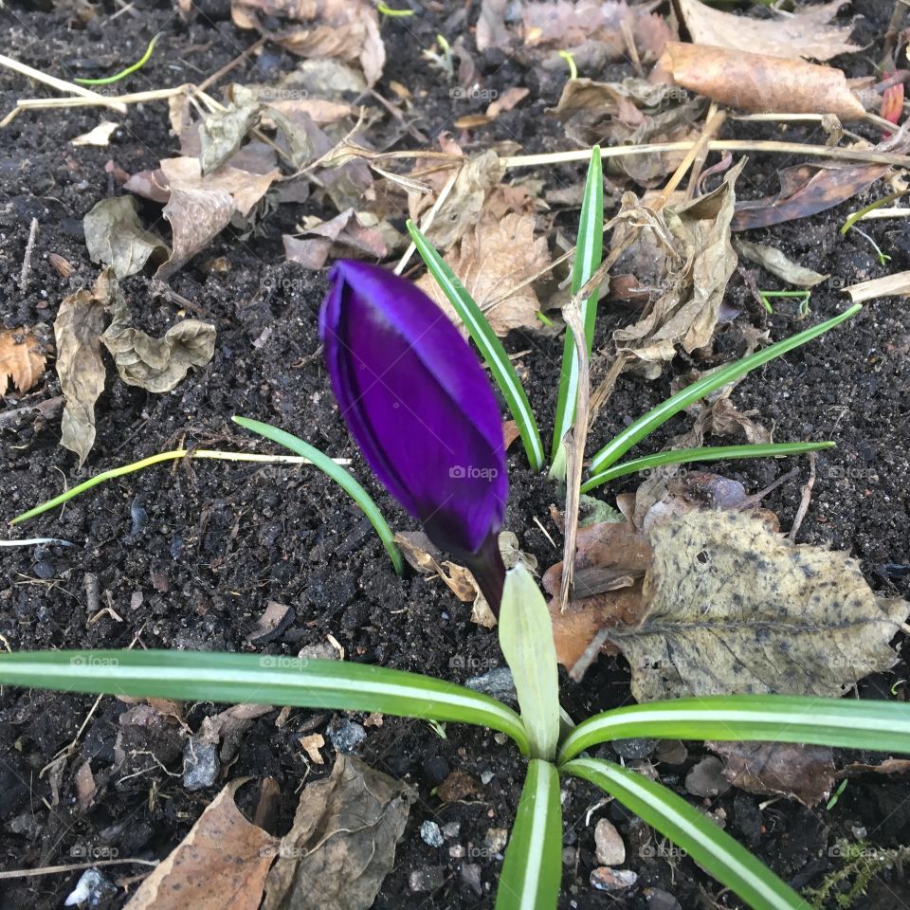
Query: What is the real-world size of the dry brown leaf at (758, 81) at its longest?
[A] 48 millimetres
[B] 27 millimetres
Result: A
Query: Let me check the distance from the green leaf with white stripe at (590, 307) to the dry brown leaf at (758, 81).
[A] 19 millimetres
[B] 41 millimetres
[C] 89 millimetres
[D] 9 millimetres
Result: C
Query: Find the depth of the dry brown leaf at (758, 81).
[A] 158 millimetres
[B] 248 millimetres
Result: B
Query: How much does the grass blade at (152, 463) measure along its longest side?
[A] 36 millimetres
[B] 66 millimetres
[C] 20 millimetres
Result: B
